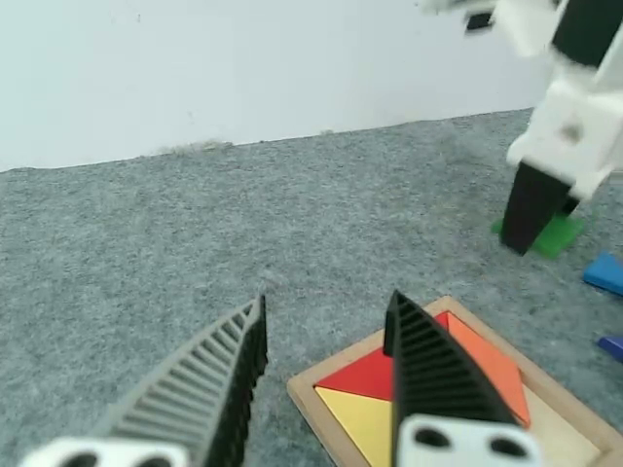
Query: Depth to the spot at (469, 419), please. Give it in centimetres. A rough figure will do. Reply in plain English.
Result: The camera is 8 cm from the spot at (469, 419).
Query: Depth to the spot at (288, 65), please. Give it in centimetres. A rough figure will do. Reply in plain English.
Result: The camera is 41 cm from the spot at (288, 65).
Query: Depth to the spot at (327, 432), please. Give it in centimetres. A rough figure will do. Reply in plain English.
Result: The camera is 21 cm from the spot at (327, 432).
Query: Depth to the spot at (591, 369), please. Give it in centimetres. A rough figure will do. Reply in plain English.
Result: The camera is 24 cm from the spot at (591, 369).
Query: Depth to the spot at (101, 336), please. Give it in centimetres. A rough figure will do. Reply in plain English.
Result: The camera is 25 cm from the spot at (101, 336).
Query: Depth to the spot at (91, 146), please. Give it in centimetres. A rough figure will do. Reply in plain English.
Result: The camera is 40 cm from the spot at (91, 146).
